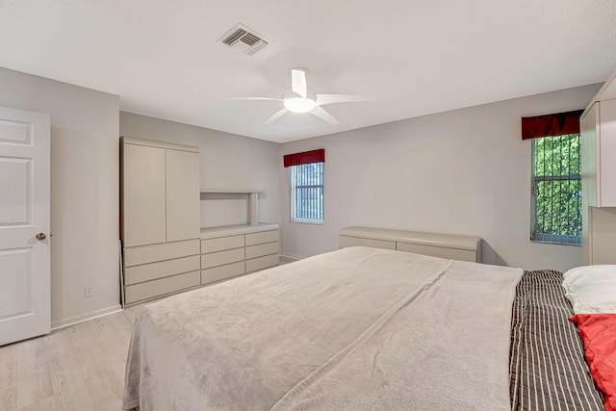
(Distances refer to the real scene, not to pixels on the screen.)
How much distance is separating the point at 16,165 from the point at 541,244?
5.24m

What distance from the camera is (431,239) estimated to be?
331 cm

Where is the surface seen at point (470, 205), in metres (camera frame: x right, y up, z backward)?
(2.07, 0.00, -3.36)

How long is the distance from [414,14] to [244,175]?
3.81 meters

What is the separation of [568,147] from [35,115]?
5.24m

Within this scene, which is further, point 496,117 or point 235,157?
point 235,157

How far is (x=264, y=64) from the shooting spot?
2240 mm

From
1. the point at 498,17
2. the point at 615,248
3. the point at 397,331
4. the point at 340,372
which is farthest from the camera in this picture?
the point at 615,248

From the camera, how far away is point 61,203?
8.68 feet

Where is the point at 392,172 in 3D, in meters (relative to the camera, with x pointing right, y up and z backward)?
(1.29, 0.50, -4.04)

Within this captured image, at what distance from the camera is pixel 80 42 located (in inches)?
77.2

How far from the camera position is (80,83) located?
104 inches

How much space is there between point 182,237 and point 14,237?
1.56 metres

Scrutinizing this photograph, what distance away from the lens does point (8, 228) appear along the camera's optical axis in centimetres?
228

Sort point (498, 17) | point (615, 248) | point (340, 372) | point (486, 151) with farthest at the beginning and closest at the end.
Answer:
point (486, 151), point (615, 248), point (498, 17), point (340, 372)

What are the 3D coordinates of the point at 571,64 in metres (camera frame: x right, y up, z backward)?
(2.27, 1.22, -2.27)

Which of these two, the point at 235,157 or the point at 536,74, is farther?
the point at 235,157

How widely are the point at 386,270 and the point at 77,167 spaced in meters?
3.23

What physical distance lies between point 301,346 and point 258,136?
4.33 metres

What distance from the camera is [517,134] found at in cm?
303

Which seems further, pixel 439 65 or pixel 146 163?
pixel 146 163

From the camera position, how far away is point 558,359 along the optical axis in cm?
101

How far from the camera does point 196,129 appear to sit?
425 cm
